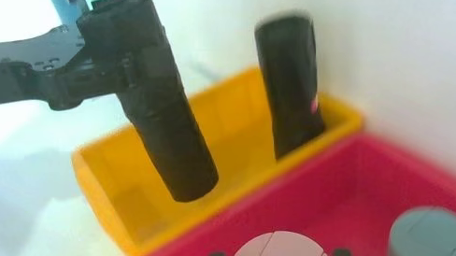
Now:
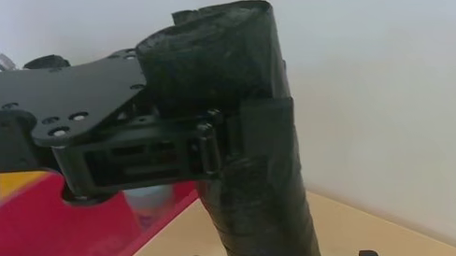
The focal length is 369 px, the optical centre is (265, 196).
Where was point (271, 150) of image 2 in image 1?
moved
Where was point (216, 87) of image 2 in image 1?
moved
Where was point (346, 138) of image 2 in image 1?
out of view
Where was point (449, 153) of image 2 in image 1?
out of view
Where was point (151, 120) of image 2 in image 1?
on the gripper
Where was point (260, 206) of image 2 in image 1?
moved
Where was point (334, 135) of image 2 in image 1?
out of view
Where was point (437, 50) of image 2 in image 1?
out of view
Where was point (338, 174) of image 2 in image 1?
out of view
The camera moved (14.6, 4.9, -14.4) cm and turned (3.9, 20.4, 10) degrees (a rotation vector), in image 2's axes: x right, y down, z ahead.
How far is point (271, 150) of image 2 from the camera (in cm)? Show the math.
Match in image 1: it moved, so can't triangulate
Estimated depth ≈ 14.1 cm
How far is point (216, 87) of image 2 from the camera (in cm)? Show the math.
Match in image 1: it moved, so can't triangulate
Estimated depth ≈ 12.9 cm
